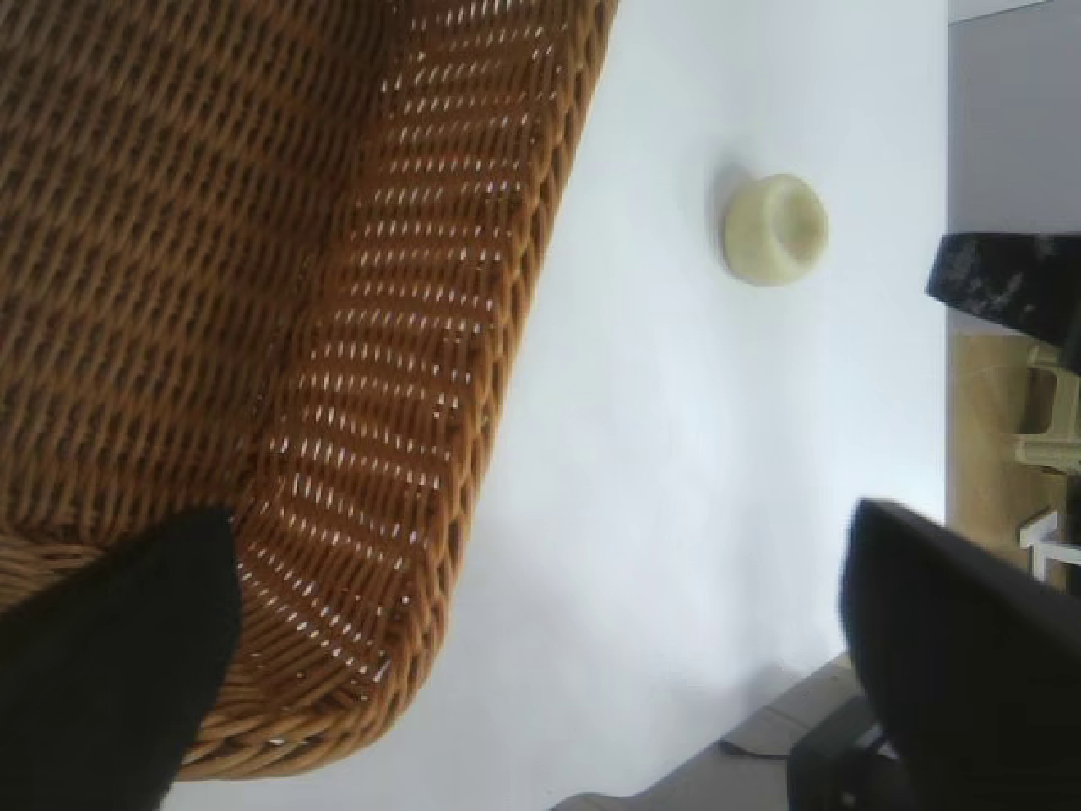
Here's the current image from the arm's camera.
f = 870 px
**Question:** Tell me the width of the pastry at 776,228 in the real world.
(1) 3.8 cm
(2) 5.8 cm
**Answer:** 2

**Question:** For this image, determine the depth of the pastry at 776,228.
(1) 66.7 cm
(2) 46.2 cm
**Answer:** 2

